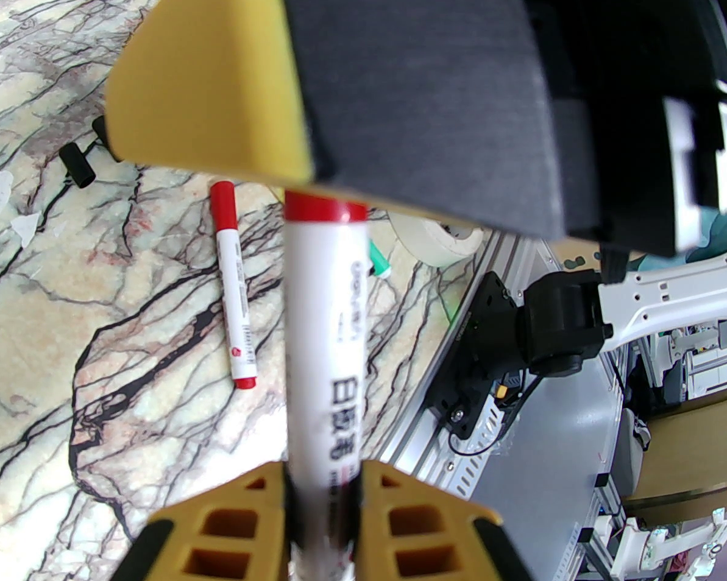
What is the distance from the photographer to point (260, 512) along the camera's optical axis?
0.217 feet

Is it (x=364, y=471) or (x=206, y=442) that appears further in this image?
(x=206, y=442)

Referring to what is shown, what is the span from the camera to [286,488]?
0.08 metres

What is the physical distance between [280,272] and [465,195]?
26.5cm

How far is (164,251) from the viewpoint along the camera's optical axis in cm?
24.3

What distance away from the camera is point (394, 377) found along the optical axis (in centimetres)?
33.9

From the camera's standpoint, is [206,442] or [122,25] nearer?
[206,442]

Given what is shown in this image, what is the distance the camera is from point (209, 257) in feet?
0.86

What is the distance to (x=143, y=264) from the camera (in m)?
0.23

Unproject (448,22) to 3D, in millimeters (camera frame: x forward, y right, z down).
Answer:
(35, 10, -28)

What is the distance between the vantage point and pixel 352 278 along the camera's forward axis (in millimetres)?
70

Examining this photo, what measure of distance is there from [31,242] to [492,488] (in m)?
0.47

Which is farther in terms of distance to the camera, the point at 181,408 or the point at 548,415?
the point at 548,415

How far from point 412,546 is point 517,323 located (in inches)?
13.12

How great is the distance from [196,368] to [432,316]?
230 mm

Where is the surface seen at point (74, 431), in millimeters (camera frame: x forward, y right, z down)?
(176, -163, 84)

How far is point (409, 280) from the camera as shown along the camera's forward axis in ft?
1.25

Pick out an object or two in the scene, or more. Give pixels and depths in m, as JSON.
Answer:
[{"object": "white marker", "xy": [325, 342], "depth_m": 0.070}, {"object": "marble table", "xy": [28, 282], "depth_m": 0.178}]
